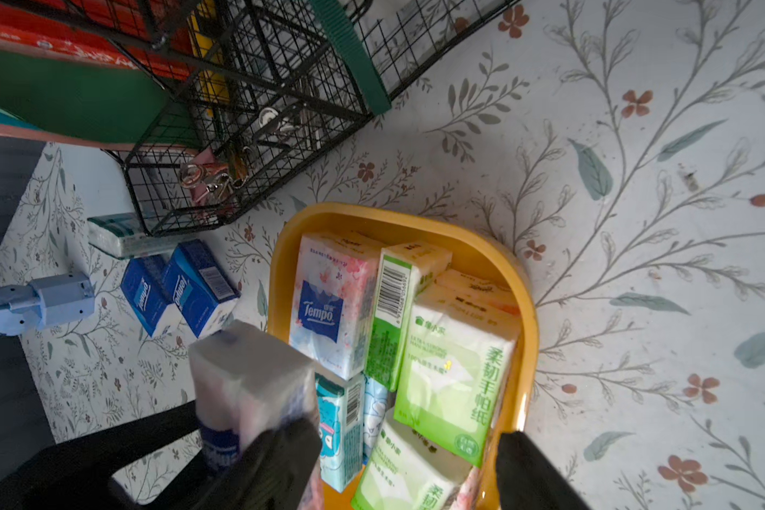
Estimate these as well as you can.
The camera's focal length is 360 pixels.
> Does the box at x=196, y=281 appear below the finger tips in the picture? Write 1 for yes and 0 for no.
0
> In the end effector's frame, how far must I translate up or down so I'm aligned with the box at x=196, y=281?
9.9 cm down
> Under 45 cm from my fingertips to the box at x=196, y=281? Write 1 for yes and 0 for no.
1
